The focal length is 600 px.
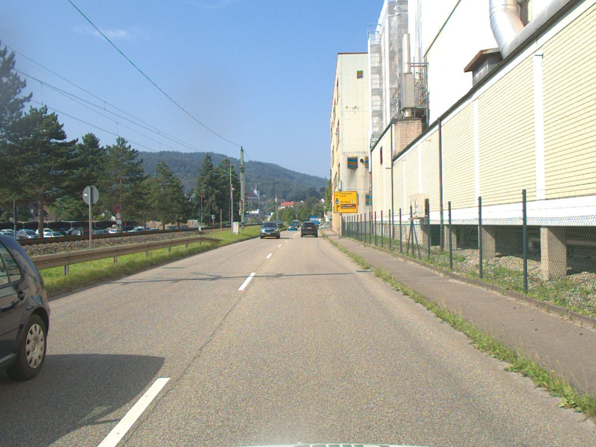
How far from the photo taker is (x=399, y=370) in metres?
6.37

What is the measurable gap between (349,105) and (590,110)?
53821mm

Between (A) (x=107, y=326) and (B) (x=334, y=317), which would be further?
(B) (x=334, y=317)

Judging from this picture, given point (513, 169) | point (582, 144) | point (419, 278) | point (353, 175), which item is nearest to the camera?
point (582, 144)

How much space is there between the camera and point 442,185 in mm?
22597

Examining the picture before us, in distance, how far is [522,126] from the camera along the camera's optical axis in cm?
1355

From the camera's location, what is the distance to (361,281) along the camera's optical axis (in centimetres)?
1592

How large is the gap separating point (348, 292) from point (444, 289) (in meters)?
2.13

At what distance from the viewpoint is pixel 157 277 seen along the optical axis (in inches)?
678

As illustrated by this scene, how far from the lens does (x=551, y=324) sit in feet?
27.7

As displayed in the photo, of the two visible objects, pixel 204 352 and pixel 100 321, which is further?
pixel 100 321

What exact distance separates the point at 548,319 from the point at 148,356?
18.8 feet

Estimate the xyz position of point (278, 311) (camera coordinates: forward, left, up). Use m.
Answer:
(10.66, 0.34, -1.47)

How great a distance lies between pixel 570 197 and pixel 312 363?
7.17m

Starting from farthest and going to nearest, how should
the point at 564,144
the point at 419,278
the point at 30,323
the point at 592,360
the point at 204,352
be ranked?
the point at 419,278 > the point at 564,144 > the point at 204,352 > the point at 592,360 > the point at 30,323

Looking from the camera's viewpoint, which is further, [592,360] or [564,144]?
[564,144]

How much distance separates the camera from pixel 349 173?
63.1 meters

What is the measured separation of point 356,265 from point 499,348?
1525 centimetres

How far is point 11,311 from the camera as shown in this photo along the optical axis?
541 centimetres

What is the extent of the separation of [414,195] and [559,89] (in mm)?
14996

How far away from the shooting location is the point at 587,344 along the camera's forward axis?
23.3ft

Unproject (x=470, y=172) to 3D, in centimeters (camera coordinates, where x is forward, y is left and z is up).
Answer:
(1850, -531, 149)

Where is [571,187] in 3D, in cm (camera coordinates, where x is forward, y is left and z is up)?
(1117, -510, 64)
